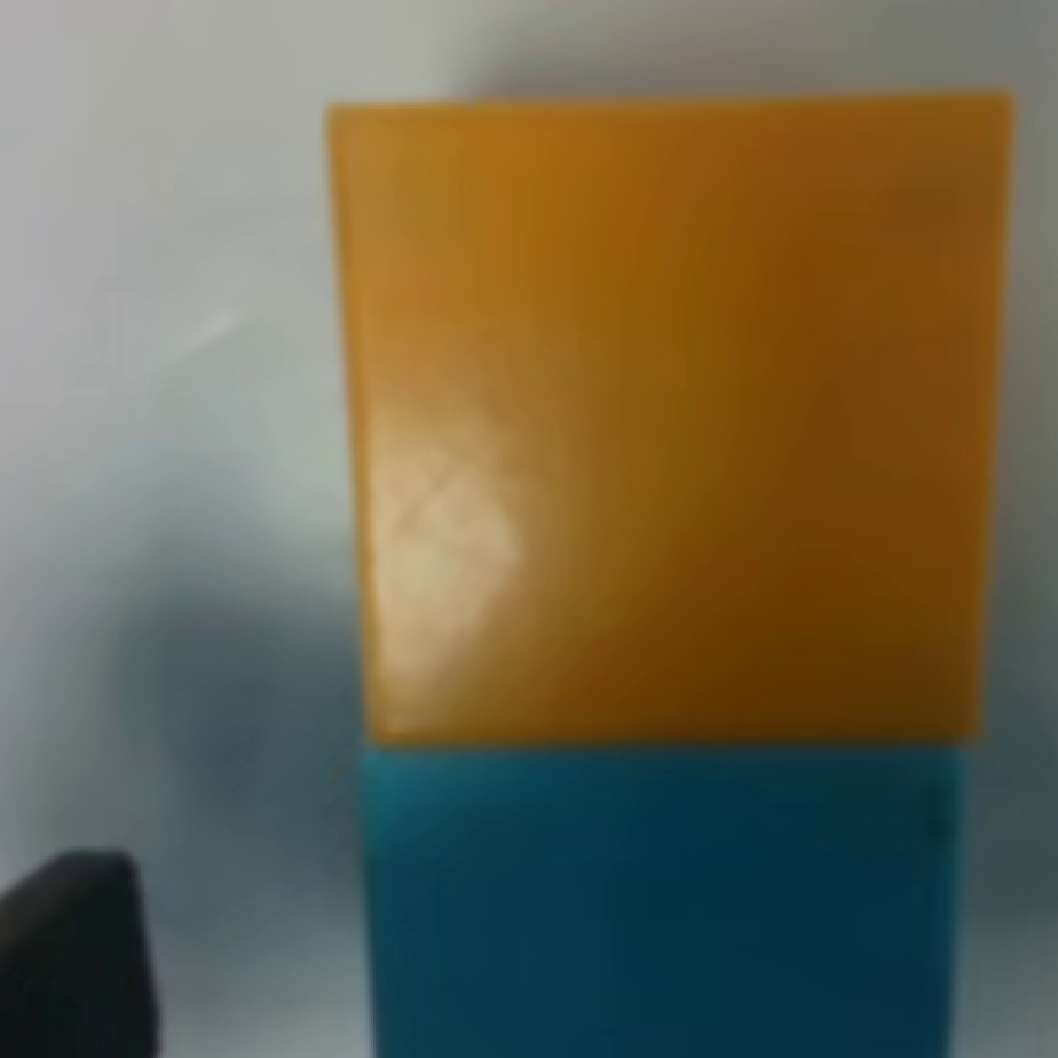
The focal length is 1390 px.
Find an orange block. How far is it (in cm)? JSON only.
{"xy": [672, 413], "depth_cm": 9.5}
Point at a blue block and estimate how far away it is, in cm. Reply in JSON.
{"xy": [660, 919], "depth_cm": 10.3}
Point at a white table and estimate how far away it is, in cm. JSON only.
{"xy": [113, 344], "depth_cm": 13.0}
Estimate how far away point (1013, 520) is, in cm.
13.0
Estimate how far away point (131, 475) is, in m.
0.13
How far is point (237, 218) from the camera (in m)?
0.13
